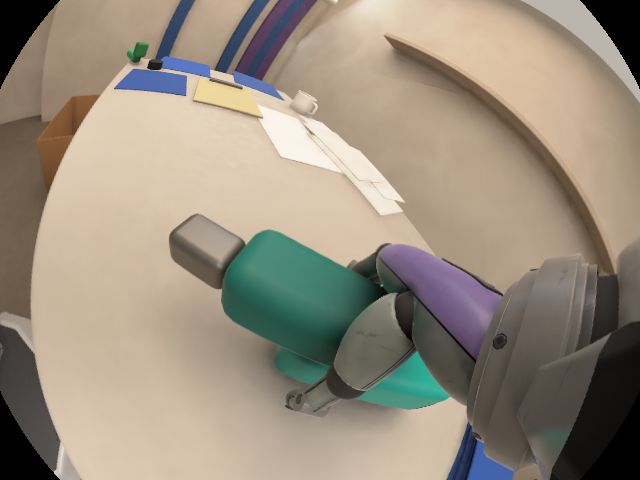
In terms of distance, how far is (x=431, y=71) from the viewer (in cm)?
88.4

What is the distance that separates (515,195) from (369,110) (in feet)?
3.40

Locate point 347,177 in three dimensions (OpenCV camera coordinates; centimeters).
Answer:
(8.0, -18.2, 59.9)

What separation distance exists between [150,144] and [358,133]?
131.8 cm

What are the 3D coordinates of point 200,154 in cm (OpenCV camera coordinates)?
(-20.3, -14.5, 30.3)

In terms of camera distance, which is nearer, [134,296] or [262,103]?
[134,296]

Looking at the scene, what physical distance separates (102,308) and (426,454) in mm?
427

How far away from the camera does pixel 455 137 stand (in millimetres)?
905

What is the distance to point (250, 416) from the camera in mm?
131

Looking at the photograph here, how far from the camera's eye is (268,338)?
119 millimetres

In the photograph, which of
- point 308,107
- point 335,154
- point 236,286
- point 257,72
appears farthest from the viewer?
point 257,72

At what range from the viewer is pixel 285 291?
0.10 metres

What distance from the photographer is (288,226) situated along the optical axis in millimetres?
319

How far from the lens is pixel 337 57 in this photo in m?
1.29

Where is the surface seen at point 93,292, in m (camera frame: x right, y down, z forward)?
(-0.201, 0.047, 0.107)

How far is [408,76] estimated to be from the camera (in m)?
0.99

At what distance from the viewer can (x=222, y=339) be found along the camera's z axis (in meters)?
0.17

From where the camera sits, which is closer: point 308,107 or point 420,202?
point 308,107

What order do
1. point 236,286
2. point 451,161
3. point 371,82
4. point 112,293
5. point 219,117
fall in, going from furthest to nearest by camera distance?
point 371,82, point 451,161, point 219,117, point 112,293, point 236,286

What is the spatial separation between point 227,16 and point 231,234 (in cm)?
218.8

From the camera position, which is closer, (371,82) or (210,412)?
(210,412)

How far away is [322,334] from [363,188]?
0.56 m

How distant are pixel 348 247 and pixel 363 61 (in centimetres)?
156.5
